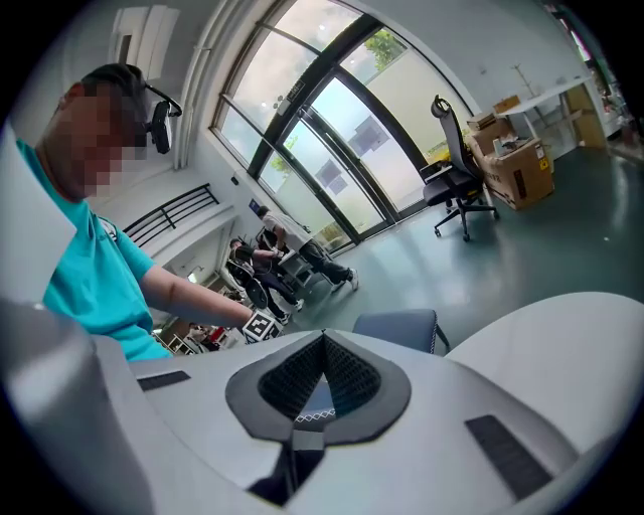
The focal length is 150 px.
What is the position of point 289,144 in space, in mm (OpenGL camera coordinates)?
(-615, 2036, -2328)

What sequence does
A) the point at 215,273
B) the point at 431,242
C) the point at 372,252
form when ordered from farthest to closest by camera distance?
the point at 215,273, the point at 372,252, the point at 431,242

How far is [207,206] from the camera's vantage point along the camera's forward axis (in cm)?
330.7

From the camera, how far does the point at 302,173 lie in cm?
256.2

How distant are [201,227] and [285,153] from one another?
249.2 centimetres

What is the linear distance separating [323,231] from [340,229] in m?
0.402

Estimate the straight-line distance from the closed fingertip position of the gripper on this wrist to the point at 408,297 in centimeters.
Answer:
131.3

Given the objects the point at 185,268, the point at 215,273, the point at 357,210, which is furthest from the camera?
the point at 215,273

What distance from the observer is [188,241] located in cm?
265.6

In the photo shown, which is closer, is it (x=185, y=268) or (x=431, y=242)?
(x=431, y=242)

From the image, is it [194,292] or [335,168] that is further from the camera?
[335,168]

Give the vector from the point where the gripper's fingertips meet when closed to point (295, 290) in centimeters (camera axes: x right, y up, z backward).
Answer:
(-64.7, -72.4, -333.7)

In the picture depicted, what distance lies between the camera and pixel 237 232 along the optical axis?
413.6 cm

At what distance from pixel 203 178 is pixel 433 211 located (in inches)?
212.77

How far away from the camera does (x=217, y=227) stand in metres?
3.232

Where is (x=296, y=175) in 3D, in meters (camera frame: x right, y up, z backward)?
(-0.517, 1.561, -2.667)

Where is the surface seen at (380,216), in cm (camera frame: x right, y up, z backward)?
(97.3, 68.1, -242.4)

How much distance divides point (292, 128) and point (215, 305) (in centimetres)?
293.0

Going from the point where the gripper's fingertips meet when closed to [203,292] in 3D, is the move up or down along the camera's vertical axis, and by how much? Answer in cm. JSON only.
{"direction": "down", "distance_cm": 5.2}

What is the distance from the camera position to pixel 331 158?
7.234ft

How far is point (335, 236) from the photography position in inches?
124.33

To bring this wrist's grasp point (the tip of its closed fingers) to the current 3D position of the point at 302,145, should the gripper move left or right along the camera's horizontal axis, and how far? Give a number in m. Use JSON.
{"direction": "left", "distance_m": 0.355}

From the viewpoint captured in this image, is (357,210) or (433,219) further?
(357,210)

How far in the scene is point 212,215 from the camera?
309.6 centimetres

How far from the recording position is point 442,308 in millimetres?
849

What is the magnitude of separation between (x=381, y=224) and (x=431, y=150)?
4.564 feet

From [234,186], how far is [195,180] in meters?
1.642
